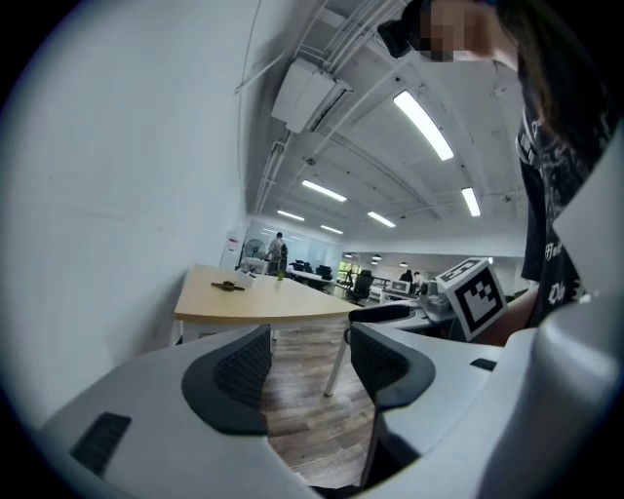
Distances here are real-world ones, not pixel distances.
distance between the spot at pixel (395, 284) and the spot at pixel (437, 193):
277.6 centimeters
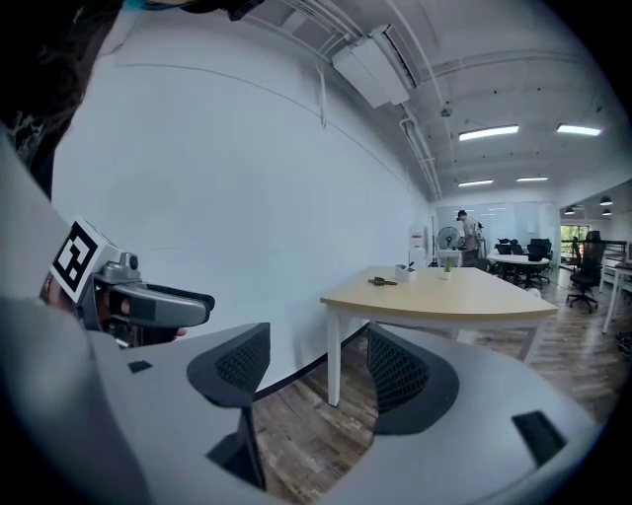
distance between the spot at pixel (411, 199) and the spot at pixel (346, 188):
268.3 centimeters
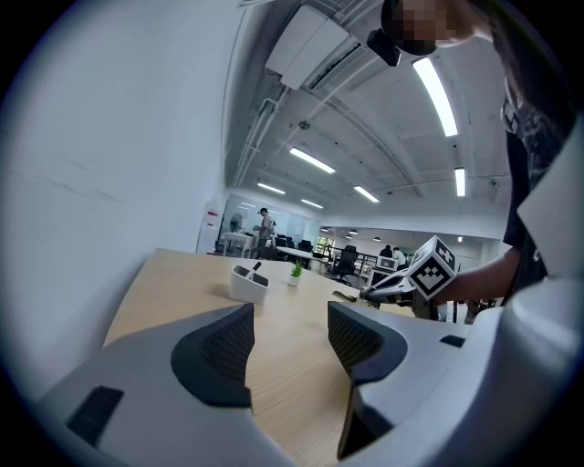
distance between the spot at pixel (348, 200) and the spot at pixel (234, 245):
494.2 centimeters
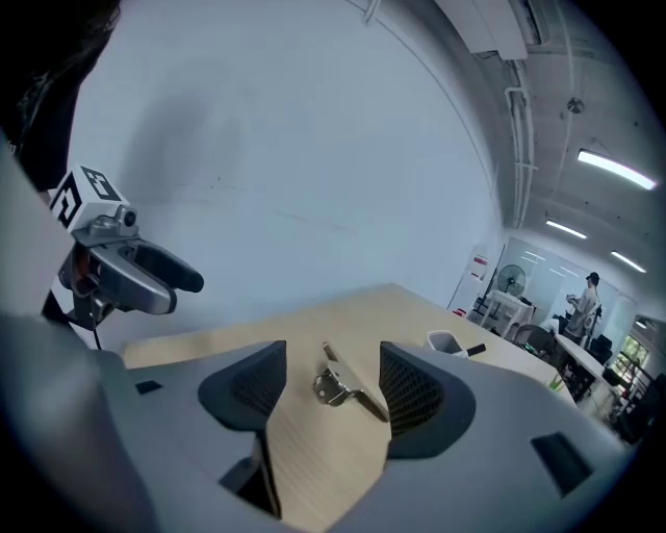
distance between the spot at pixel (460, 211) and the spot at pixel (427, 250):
65.5 centimeters
